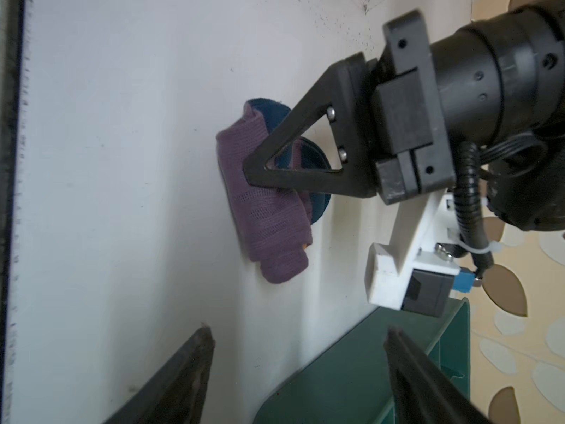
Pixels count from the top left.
<question>is the purple ribbed sock at (270, 214) on the gripper's right side
a) No
b) Yes</question>
<answer>a) No</answer>
<question>How far left or right, up or down, and forward or back must the fingertips move to reach the green divided tray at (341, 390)?
a) 3.7 centimetres left; 13.2 centimetres down; 5.0 centimetres forward
b) 3.7 centimetres left; 13.2 centimetres up; 5.0 centimetres forward
c) 3.7 centimetres right; 13.2 centimetres down; 5.0 centimetres forward
d) 3.7 centimetres right; 13.2 centimetres up; 5.0 centimetres forward</question>
<answer>c) 3.7 centimetres right; 13.2 centimetres down; 5.0 centimetres forward</answer>
<question>Based on the hand-eye camera, up or down to aim at the purple ribbed sock at (270, 214)?
a) up
b) down</question>
<answer>a) up</answer>
